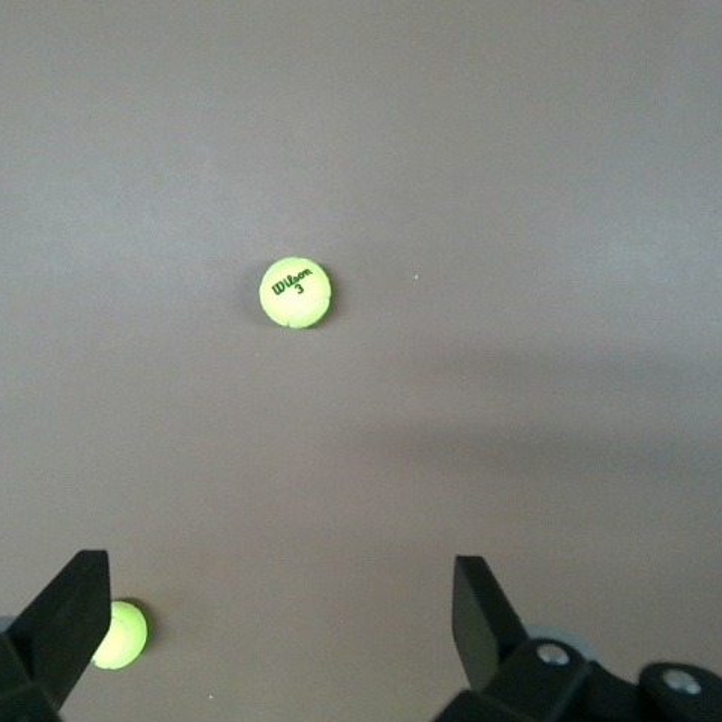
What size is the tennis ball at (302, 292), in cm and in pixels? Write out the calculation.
Real span ≈ 6.7 cm
Opposite edges: (259, 292), (330, 292)
Span in the image = 330 - 259 = 71 px
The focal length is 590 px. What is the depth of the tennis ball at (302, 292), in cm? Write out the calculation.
Depth = focal length · real span / span in the image = 590 · 6.7 / 71 = 55.7 cm
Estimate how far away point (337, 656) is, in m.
0.655
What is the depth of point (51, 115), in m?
0.592
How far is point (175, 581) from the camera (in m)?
0.652
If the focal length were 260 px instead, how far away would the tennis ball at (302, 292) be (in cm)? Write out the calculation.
Depth = focal length · real span / span in the image = 260 · 6.7 / 71 = 24.5 cm
